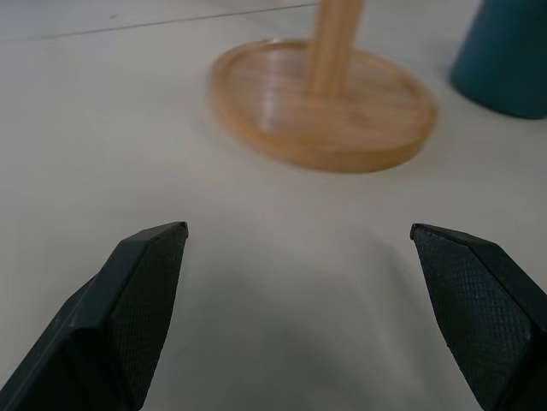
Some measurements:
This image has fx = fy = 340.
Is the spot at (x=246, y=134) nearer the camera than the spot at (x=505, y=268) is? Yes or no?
no

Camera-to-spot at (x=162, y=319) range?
3.2 in

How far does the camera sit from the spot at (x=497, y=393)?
2.5 in

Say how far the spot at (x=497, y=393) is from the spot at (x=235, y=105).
6.2 in

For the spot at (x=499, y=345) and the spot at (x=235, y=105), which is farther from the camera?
the spot at (x=235, y=105)

